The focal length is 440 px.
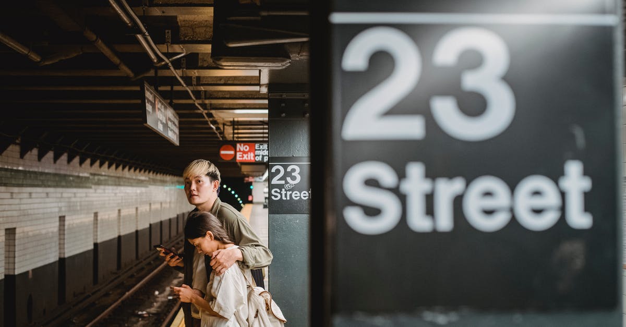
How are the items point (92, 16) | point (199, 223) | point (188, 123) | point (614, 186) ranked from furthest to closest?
point (188, 123) > point (92, 16) > point (199, 223) > point (614, 186)

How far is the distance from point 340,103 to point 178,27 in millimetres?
4607

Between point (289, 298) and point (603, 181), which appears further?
point (289, 298)

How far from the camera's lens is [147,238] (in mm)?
22469

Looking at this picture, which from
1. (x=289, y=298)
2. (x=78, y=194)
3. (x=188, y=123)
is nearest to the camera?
(x=289, y=298)

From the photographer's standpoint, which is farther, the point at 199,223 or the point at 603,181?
the point at 199,223

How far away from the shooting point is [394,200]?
1.11 metres

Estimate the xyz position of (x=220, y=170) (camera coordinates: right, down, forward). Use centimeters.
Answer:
(-594, 47, 2841)

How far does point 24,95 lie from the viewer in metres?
7.41

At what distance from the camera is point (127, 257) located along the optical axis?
61.4ft

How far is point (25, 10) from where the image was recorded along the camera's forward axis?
392 centimetres

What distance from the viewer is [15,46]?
14.3 ft

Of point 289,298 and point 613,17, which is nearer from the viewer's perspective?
point 613,17

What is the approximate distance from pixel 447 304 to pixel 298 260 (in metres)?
4.67

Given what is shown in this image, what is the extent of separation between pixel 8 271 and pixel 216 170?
8870mm

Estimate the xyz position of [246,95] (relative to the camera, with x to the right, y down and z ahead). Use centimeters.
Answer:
(-126, -128, 838)

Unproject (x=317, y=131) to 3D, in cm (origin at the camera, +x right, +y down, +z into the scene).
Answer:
(1, -8, 108)

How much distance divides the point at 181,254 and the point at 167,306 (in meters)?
9.63

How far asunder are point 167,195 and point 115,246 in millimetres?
11591

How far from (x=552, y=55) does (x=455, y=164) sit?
38 centimetres

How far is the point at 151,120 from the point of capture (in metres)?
4.93

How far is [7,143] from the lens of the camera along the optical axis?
8.86 meters

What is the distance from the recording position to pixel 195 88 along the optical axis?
295 inches
